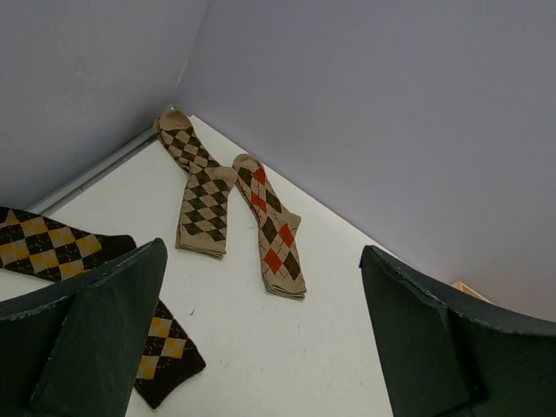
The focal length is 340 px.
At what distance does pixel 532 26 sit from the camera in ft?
1.588

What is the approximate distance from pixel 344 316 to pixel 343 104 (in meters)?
0.379

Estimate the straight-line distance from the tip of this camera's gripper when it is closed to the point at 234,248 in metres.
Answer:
0.410

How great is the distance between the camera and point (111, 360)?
102mm

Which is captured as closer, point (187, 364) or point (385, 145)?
point (187, 364)

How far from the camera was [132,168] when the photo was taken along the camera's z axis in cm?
54.9

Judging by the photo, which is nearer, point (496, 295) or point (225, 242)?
point (225, 242)

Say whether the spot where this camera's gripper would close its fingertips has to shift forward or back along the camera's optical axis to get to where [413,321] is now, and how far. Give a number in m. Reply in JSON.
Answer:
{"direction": "back", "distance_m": 0.056}

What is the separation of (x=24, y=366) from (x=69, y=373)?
0.053ft

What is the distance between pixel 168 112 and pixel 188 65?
114 millimetres

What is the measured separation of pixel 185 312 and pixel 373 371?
1.019ft

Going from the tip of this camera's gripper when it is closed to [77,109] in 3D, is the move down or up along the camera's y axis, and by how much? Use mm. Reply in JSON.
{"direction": "up", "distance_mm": 149}

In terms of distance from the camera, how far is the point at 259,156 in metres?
0.744

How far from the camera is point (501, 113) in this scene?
55.7 centimetres

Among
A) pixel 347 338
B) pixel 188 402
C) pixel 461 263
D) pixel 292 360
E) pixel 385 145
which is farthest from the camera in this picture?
pixel 461 263

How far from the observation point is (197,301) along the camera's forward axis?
1.507ft

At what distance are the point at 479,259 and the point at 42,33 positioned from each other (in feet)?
2.689

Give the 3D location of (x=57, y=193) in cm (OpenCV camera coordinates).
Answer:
(-31.3, -2.5, 48.2)

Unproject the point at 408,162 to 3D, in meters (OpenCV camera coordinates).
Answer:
(0.254, -0.092, 0.652)

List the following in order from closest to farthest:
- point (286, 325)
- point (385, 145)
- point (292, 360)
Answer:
point (292, 360)
point (286, 325)
point (385, 145)

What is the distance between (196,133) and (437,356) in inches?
26.44

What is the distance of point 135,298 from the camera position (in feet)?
0.386

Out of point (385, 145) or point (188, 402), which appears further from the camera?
point (385, 145)

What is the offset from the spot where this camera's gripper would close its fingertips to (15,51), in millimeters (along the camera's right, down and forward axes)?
(-230, -161, 154)

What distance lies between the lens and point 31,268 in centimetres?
37.5

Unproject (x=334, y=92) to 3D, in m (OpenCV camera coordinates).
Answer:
(0.106, -0.216, 0.619)

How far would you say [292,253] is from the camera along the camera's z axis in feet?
1.960
